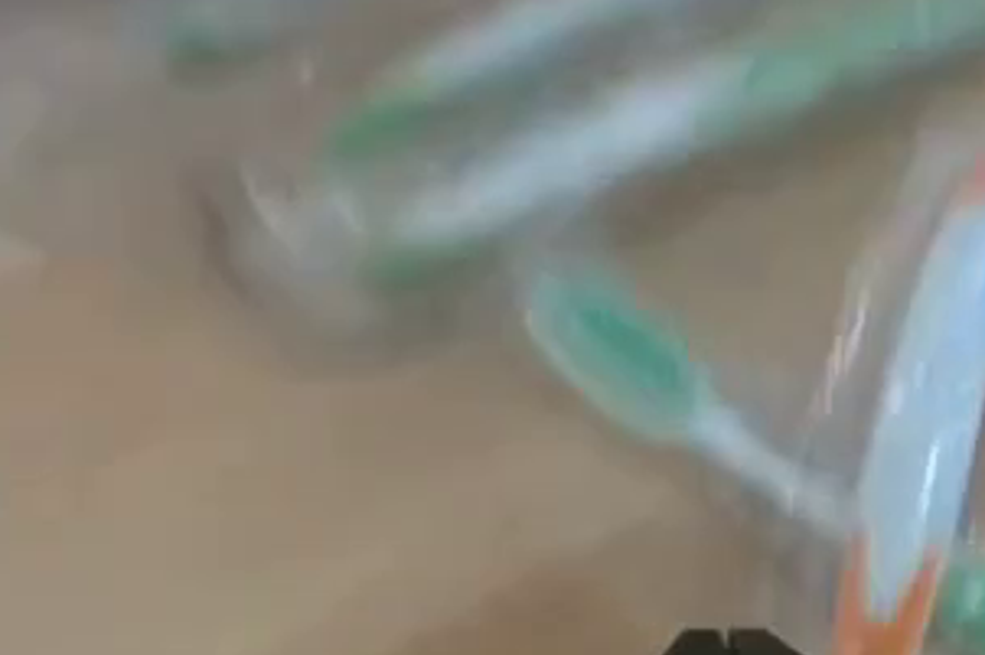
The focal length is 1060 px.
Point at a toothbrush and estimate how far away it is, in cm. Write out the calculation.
Location: (944, 360)
Edges: (876, 421), (978, 442)
Size in pixels = √((978 - 876)² + (442 - 421)²) = 104 px
Physical size ≈ 1.6 cm
Distance from the camera = focal length × physical size / size in pixels = 1060 × 1.6 / 104 = 16.3 cm
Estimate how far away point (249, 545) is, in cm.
17.3
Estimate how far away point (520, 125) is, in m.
0.176
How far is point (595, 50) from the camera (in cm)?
17.8
